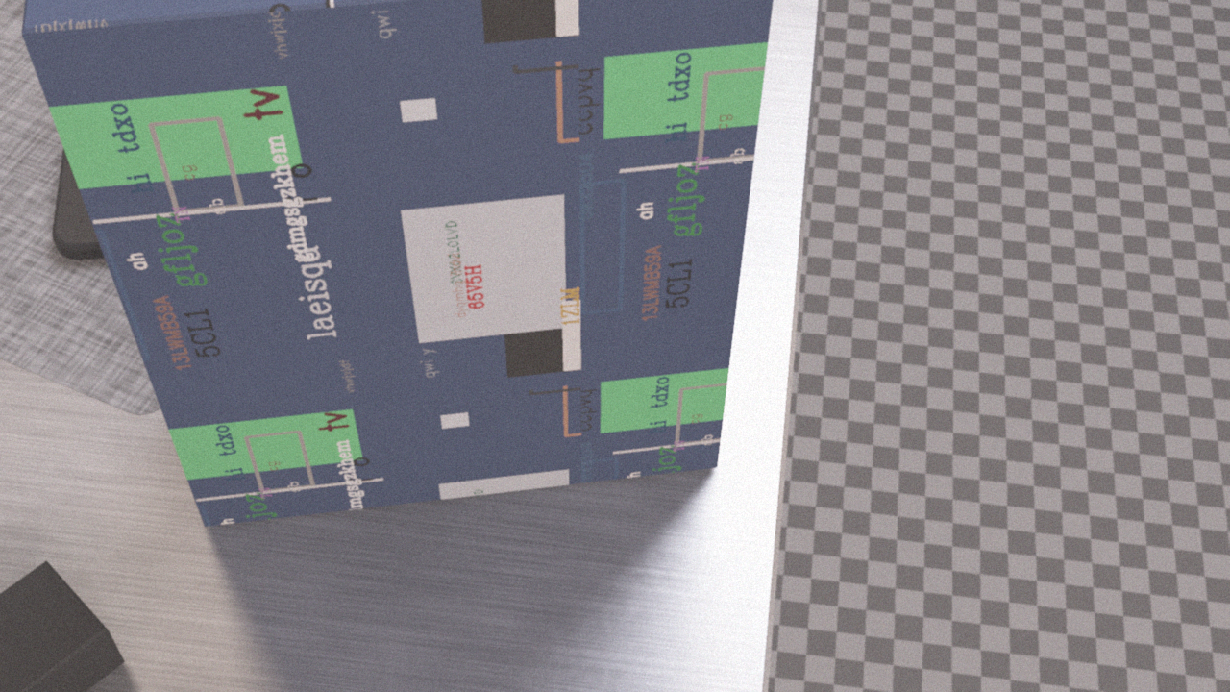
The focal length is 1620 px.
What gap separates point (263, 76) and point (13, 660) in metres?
0.20

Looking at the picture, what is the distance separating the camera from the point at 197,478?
1.640 feet

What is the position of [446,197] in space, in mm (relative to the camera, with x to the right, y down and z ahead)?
(-43, -38, 415)

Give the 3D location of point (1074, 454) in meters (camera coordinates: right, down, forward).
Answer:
(0.371, 0.087, 1.309)

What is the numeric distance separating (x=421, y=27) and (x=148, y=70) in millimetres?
62

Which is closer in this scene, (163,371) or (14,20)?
(163,371)

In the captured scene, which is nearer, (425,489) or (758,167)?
(425,489)

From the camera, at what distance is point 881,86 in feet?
5.12

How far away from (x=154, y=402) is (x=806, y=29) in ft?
0.99

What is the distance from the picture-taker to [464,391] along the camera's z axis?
0.48 meters

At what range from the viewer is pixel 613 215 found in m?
0.43

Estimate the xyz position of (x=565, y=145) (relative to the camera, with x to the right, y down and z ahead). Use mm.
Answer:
(-12, -50, 406)

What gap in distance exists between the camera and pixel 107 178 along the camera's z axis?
392 mm

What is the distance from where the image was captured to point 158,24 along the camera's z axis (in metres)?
0.36

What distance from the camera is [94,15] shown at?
0.36m

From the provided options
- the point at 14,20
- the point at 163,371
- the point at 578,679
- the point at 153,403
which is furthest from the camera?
the point at 14,20

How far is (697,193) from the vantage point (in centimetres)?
42.8

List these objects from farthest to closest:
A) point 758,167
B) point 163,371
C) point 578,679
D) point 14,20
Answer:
point 14,20 → point 758,167 → point 578,679 → point 163,371

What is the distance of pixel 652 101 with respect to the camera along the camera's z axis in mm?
398

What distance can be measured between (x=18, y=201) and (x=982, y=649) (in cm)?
82.6

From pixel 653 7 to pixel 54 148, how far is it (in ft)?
1.10

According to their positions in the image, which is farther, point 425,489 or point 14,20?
point 14,20

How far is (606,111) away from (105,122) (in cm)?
11.9
